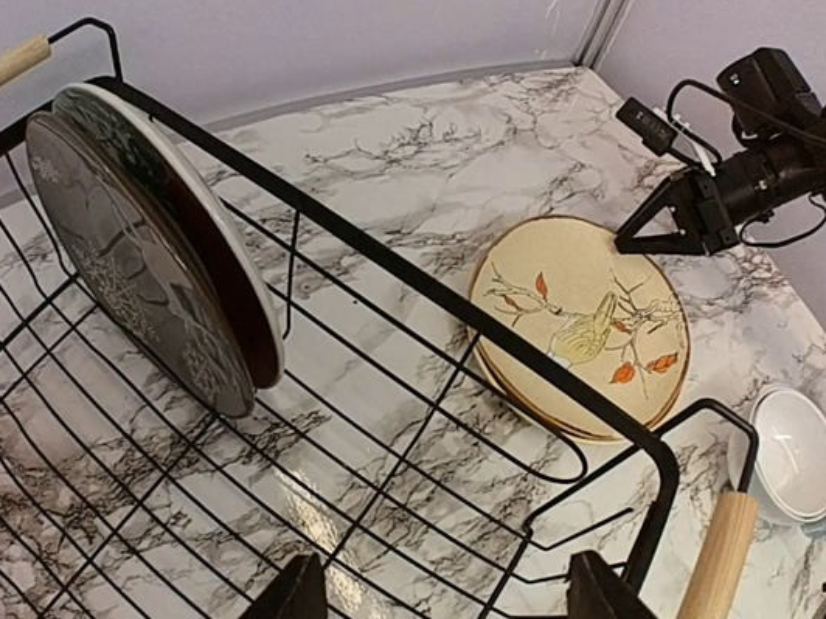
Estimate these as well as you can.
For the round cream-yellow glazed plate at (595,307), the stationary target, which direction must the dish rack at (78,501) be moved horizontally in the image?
right
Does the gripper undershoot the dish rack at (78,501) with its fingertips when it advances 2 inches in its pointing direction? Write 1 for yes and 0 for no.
1
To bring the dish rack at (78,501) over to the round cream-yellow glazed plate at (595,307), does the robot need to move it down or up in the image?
up
